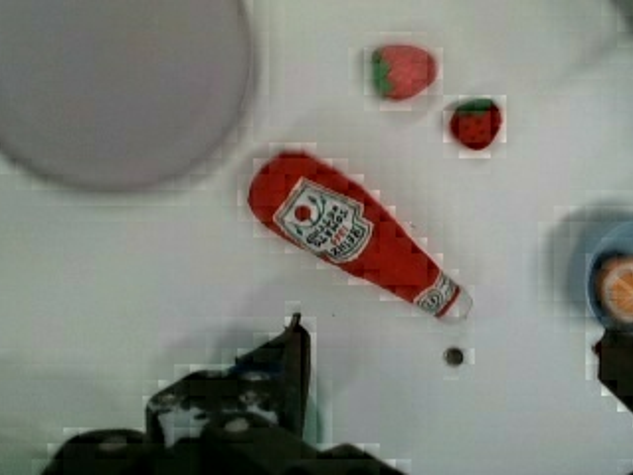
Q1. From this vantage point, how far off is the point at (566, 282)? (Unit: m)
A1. 0.499 m

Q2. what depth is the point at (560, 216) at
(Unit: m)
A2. 0.505 m

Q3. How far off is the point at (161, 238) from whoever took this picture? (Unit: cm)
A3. 50.0 cm

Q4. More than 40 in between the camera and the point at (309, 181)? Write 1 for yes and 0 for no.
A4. 0

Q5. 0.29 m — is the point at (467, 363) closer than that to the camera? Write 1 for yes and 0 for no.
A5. 0

